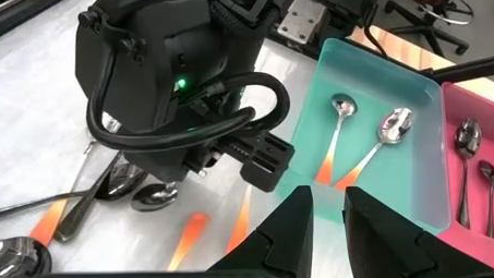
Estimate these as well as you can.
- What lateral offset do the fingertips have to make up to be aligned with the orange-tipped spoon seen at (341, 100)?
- I'd say 5.4cm right.
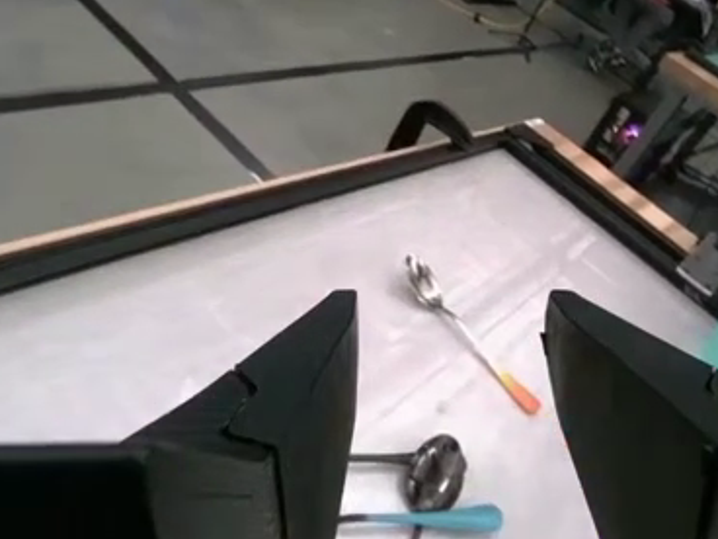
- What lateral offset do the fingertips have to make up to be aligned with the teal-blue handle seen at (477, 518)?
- I'd say 4.2cm right.
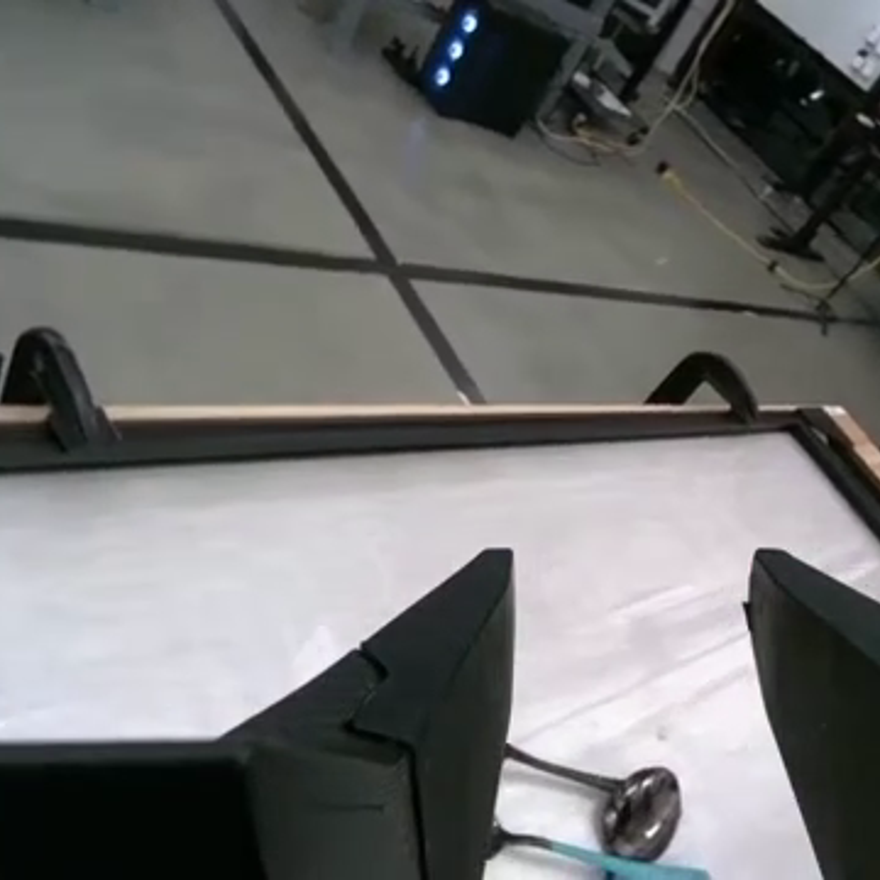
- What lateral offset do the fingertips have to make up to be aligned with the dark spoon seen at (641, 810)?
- I'd say 3.0cm right.
